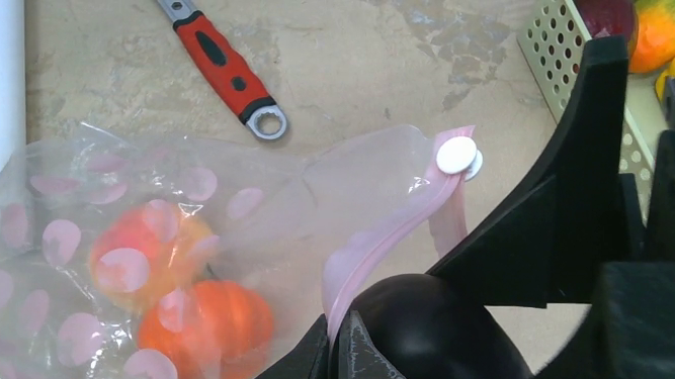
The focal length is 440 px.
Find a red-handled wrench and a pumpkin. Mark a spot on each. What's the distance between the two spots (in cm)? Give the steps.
Red-handled wrench: pixel (222, 65), depth ≈ 36.1 cm
Pumpkin: pixel (206, 327), depth ≈ 26.4 cm
Difference across the image ≈ 20.2 cm
Depth difference = 36.1 - 26.4 = 9.7 cm
Total distance = √(difference across the image² + depth difference²) = √(20.2² + 9.7²) = 22.4 cm
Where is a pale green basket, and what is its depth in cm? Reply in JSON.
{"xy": [552, 35], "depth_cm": 37.2}
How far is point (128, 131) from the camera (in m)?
0.356
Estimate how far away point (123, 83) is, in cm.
36.4
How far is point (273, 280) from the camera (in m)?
0.344
